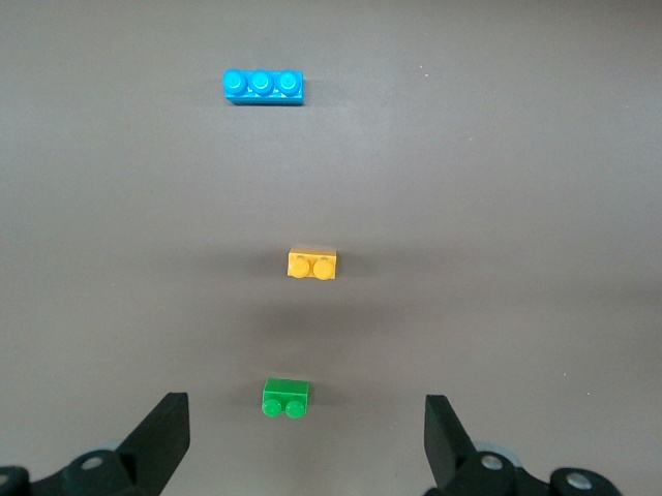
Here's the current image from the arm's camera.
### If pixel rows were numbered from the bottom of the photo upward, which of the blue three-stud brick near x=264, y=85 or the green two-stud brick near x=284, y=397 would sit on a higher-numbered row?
the blue three-stud brick

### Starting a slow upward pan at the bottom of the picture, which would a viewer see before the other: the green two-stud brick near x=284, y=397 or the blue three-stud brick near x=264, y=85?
the green two-stud brick

